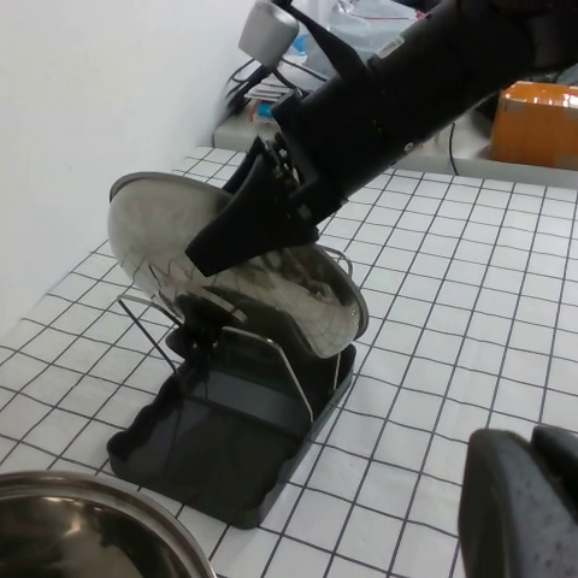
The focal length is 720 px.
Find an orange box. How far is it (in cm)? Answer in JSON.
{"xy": [549, 113], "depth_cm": 95.1}
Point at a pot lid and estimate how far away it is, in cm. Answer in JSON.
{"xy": [154, 236], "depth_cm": 51.1}
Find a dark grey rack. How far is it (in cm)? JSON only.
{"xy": [213, 464], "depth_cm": 59.7}
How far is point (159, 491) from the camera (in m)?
0.583
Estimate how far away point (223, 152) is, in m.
1.148
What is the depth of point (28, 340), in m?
0.770
